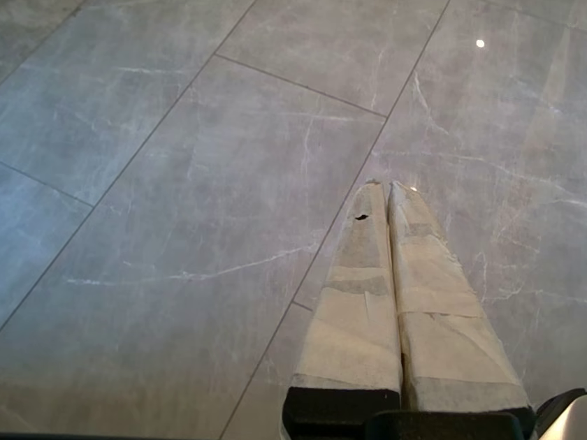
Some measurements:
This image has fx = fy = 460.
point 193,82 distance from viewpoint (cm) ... 99.5
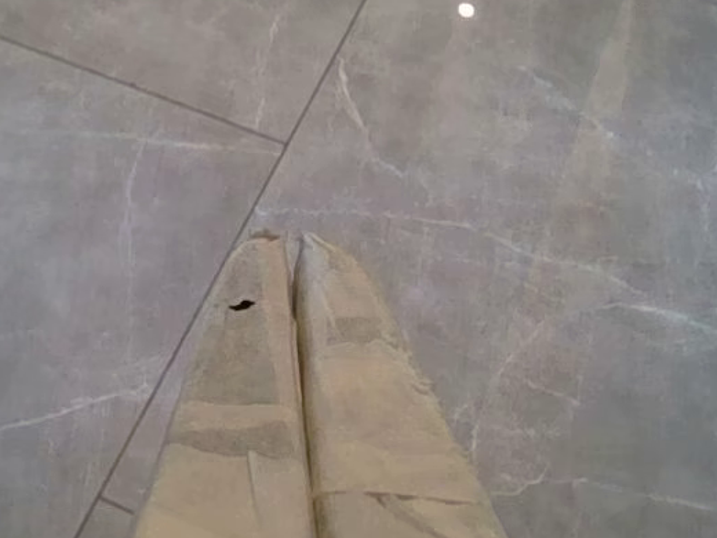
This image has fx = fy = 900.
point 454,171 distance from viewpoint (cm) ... 97.0
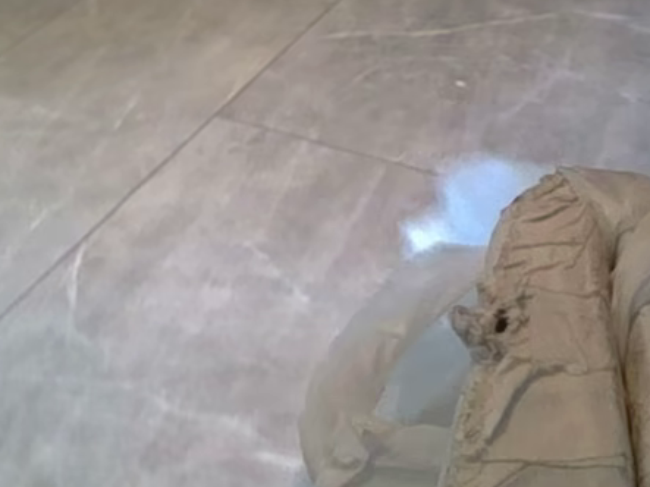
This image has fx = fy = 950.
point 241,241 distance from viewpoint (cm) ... 119.8
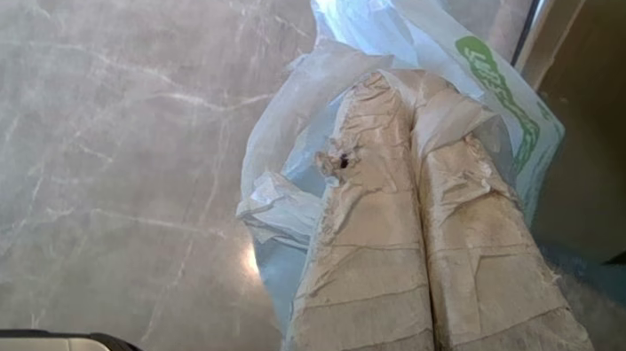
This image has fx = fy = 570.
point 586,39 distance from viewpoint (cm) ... 35.6
